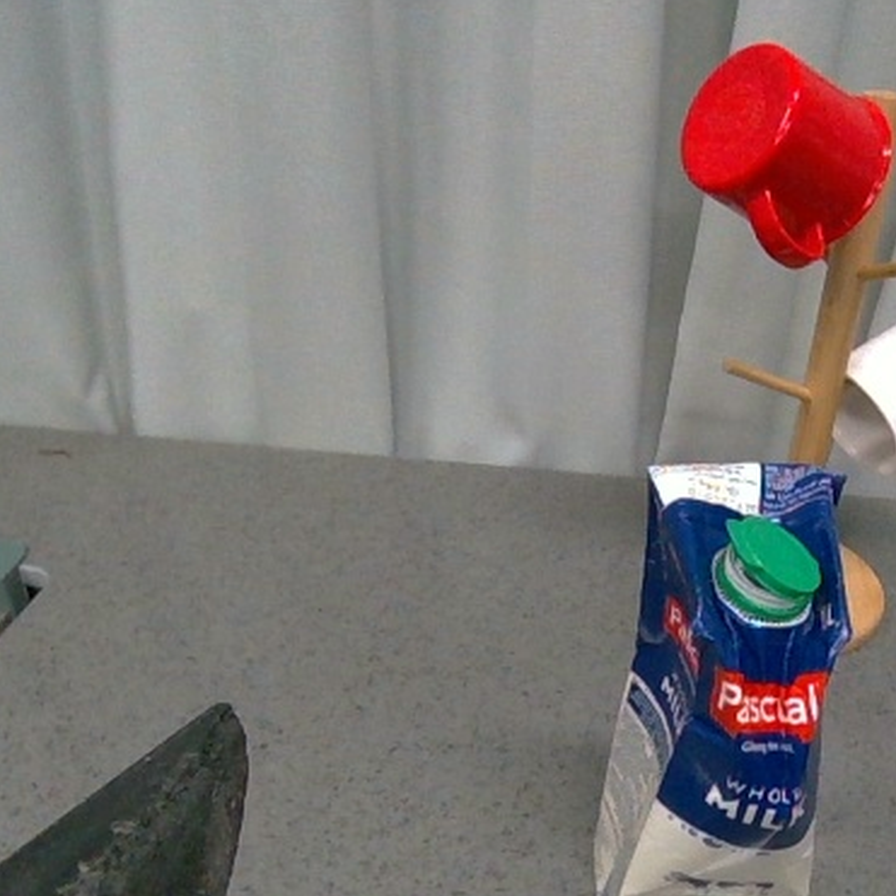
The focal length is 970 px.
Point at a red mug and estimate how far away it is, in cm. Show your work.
Location: (790, 150)
Edge pixels: (713, 76), (863, 216)
Span in pixels = √((863 - 713)² + (216 - 76)²) = 205 px
True span ≈ 9.1 cm
Depth = focal length · true span / span in pixels = 970 · 9.1 / 205 = 43.1 cm
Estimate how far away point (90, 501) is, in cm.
65.4
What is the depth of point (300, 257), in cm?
65.2
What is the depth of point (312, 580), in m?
0.592
